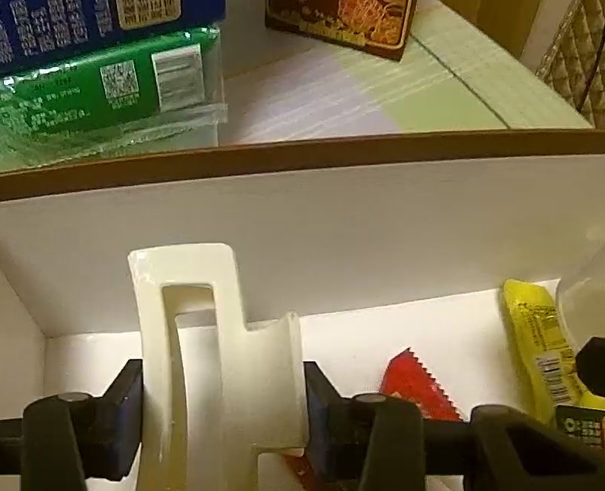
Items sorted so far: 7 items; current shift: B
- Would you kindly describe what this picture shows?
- A black gripper holds a white plastic piece with a rectangular opening over an open white box containing red and yellow packets, with colourful packages on a table behind it.
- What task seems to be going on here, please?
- A gripper seems to be placing a white plastic object into an open box or lifting it out.
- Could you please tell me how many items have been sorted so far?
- So far, 7 items have been sorted.
- Find the real distance, not the image one, between the open white cardboard box near (311, 225) and the yellow packet near (537, 338). (Unit: cm) Roughly is fine. Spell it out.
- fourteen centimetres
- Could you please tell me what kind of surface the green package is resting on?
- A table with a pastel checked covering
